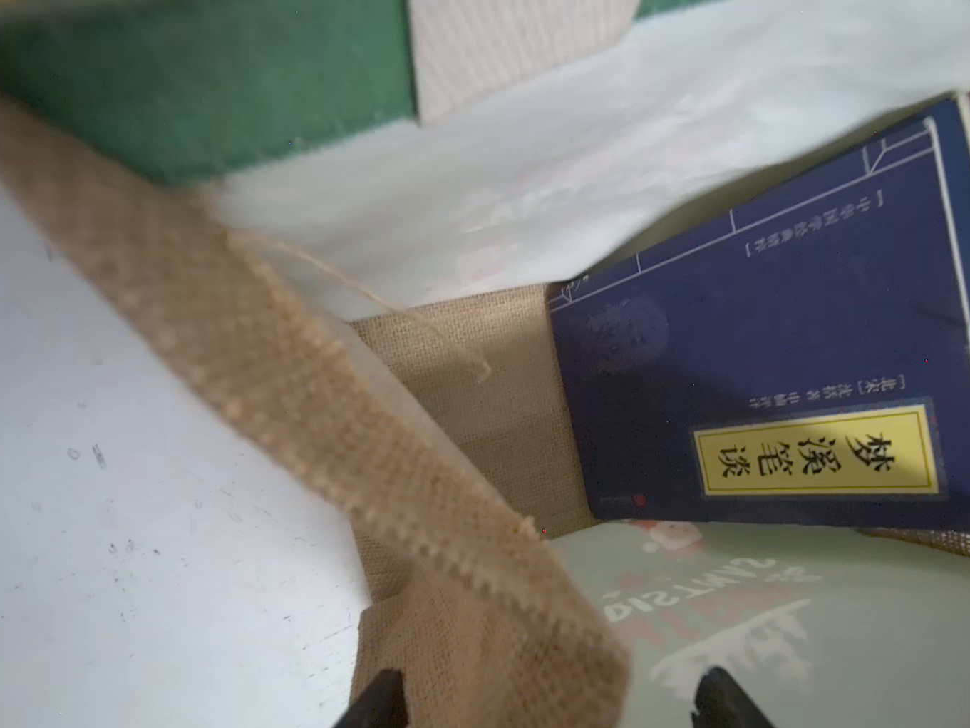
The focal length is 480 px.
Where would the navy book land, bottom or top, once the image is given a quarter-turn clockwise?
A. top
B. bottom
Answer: B
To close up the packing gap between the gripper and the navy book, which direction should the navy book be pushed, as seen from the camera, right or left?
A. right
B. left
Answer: B
